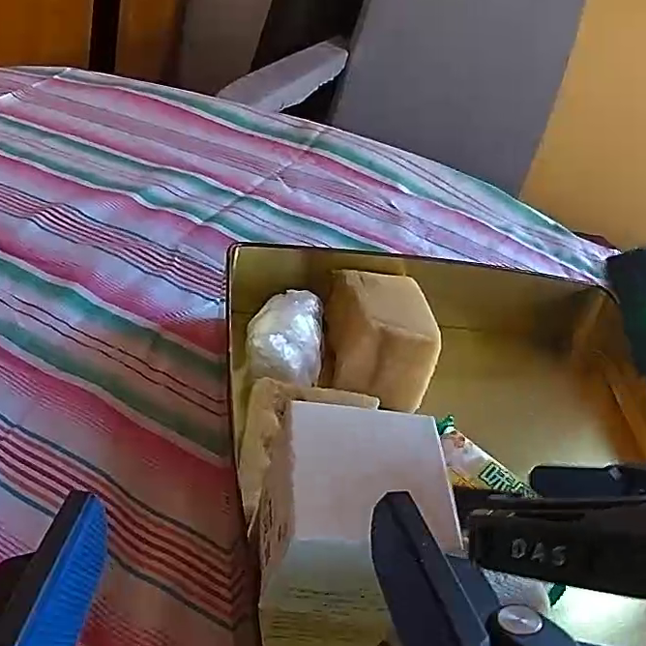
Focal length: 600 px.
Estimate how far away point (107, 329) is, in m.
0.345
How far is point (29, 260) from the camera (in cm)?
38.4
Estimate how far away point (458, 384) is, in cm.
34.8
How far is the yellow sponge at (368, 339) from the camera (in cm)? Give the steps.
True size ≈ 6.0 cm
Edges: (328, 335), (440, 347)
Size in the image = √((440 - 328)² + (347 - 335)²) = 113 px
Depth = focal length × true size / size in the image = 600 × 6.0 / 113 = 31.9 cm
